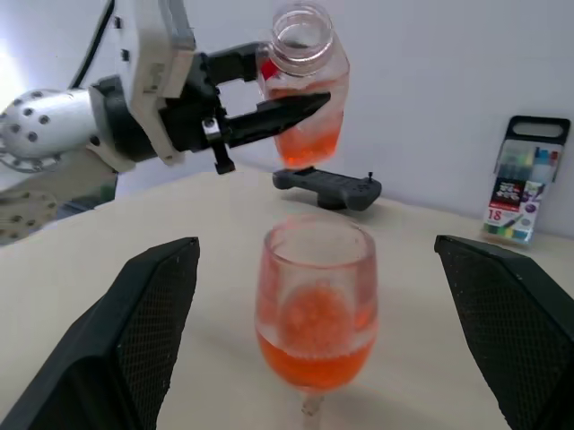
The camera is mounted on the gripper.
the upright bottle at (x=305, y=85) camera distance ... 22.3 cm
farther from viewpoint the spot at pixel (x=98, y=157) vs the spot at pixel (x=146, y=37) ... The spot at pixel (x=98, y=157)
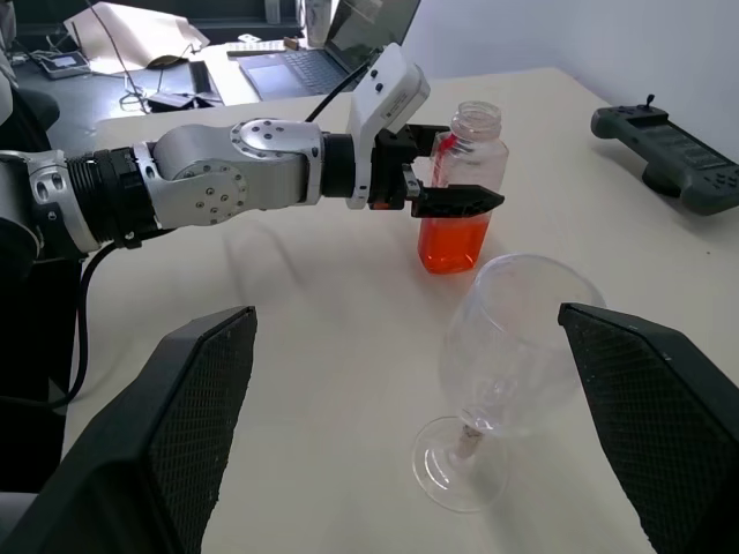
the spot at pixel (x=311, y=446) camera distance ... 31.6 cm
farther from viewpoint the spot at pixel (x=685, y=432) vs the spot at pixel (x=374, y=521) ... The spot at pixel (x=374, y=521)
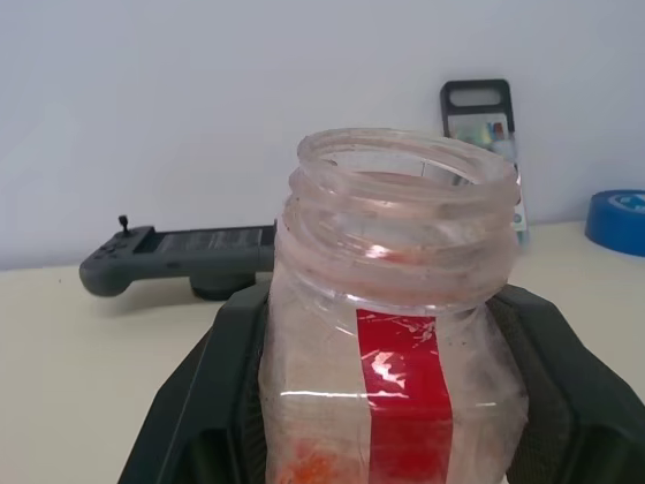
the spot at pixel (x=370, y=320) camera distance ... 7.0 cm
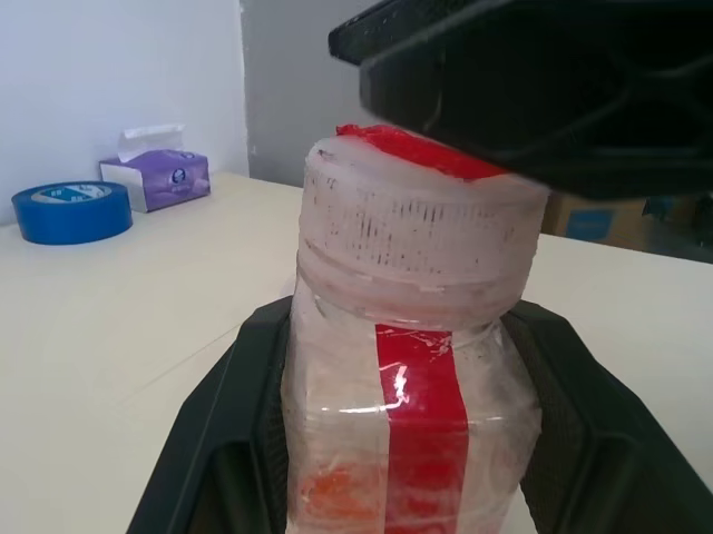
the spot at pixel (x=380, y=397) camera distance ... 6.3 cm
